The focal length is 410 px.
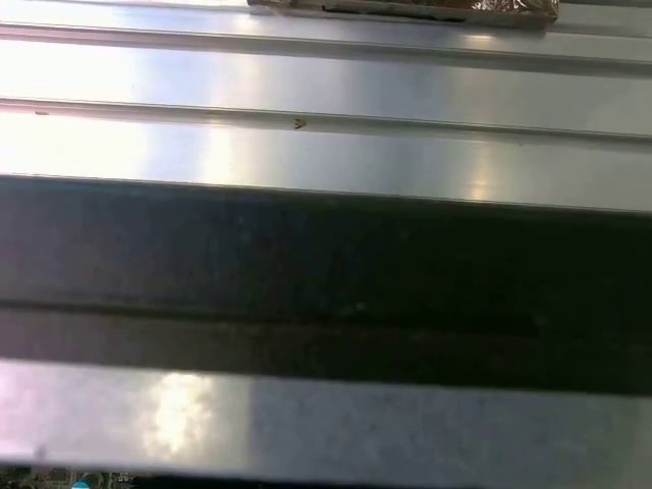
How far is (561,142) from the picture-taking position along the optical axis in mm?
211

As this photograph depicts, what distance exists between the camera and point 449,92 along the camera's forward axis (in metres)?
0.212

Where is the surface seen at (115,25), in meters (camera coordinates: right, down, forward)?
(-0.110, -0.118, 0.210)

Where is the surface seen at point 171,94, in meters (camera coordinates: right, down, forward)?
(-0.079, -0.081, 0.210)

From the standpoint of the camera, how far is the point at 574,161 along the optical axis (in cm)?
21.0

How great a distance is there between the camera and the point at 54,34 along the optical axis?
0.689ft

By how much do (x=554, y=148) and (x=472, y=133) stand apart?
0.144 ft

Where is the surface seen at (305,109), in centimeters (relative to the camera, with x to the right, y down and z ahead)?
(-1.0, -7.3, 21.1)

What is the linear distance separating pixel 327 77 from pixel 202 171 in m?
0.082

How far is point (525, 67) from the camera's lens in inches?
8.39

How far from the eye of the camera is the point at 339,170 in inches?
8.25

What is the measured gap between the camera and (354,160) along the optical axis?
8.27 inches

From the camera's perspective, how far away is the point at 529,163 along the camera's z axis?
21.0cm

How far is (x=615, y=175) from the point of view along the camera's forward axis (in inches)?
8.20

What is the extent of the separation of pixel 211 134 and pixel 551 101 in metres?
0.180

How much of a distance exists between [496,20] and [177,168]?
182 millimetres

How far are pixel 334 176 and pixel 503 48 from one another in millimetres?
112
